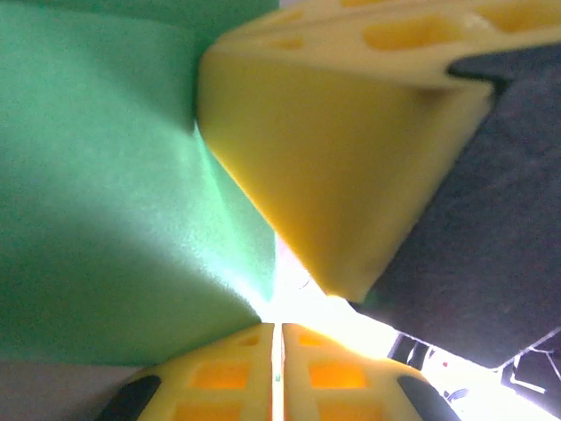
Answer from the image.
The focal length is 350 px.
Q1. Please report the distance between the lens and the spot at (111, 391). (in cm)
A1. 6.1 cm

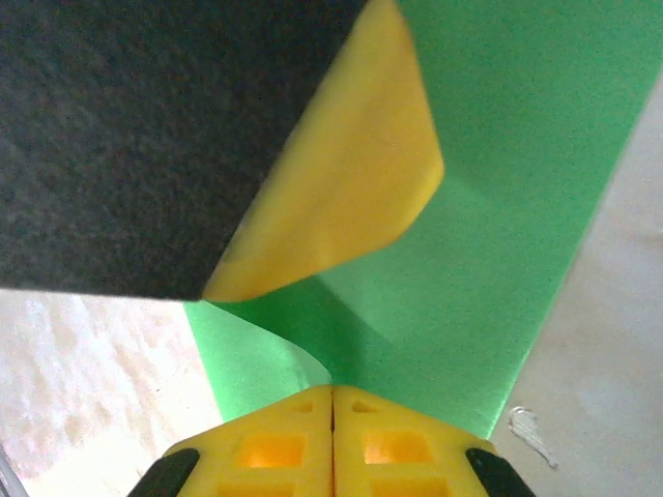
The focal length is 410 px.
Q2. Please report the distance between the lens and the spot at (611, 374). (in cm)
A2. 7.6 cm

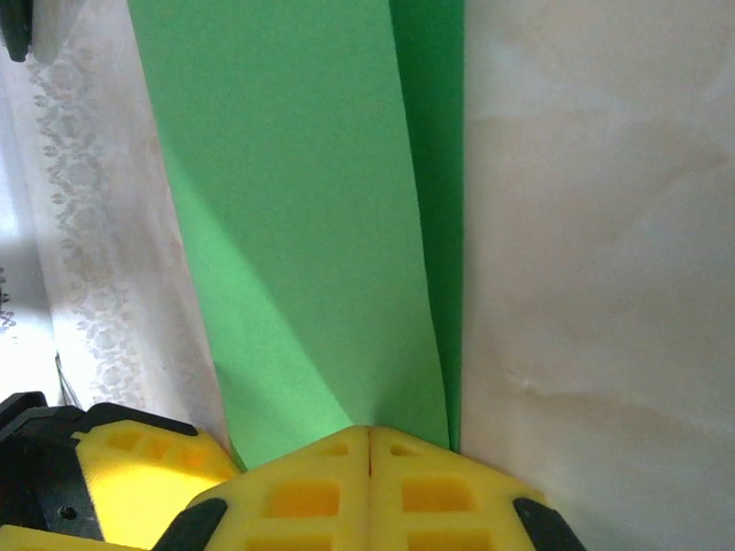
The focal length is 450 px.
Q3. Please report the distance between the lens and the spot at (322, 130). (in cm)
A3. 8.3 cm

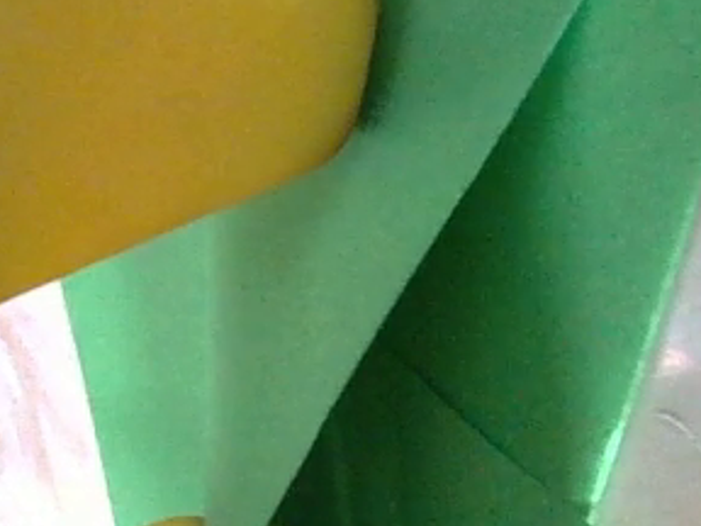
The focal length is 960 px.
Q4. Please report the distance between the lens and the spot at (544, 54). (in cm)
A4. 6.7 cm

